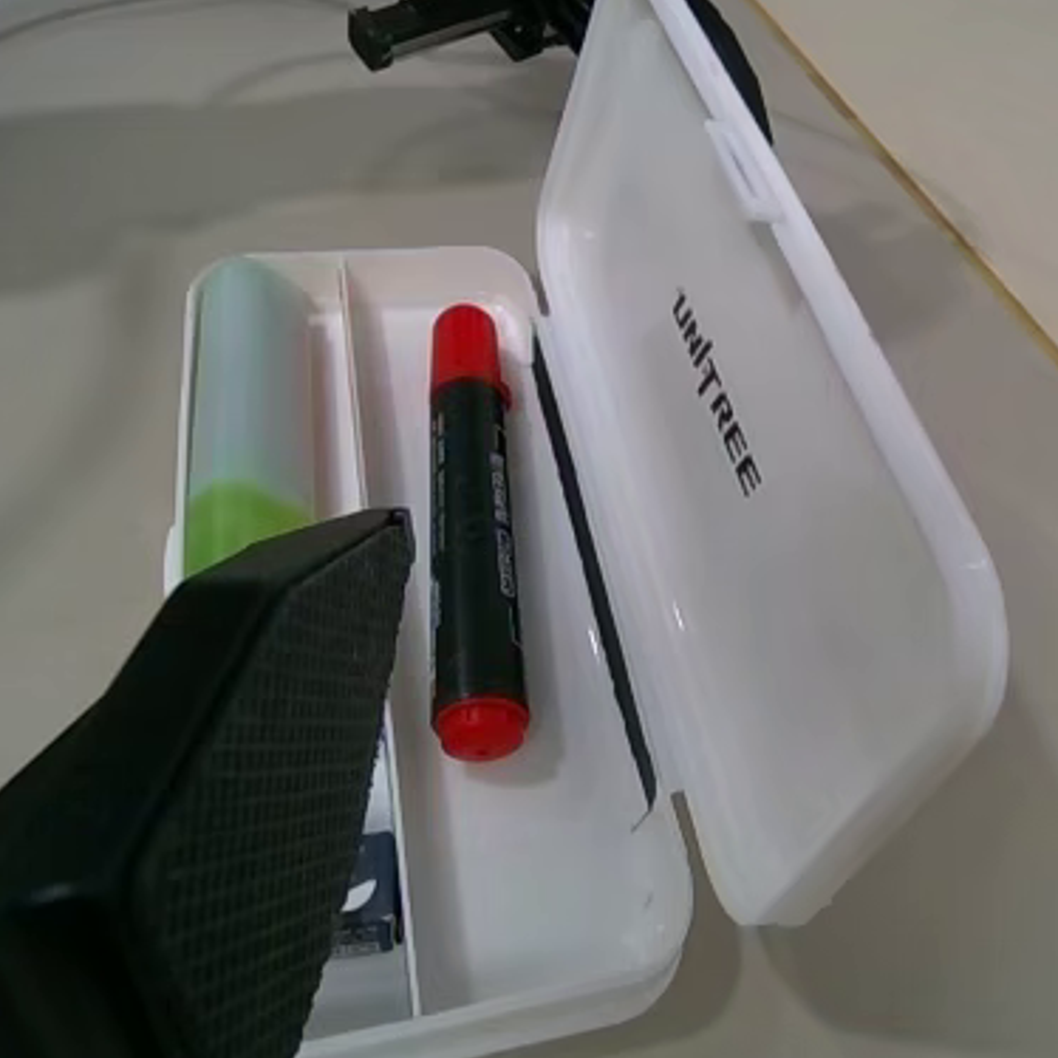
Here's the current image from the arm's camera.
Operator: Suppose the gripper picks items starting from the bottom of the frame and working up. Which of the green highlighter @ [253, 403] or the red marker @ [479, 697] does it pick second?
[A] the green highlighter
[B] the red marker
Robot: [A]
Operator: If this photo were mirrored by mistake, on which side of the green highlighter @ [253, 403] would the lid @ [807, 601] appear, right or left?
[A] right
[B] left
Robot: [B]
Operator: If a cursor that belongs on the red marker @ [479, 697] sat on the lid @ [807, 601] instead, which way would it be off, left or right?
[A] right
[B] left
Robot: [A]
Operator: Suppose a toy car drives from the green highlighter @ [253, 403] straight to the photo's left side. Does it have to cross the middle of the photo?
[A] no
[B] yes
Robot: [A]
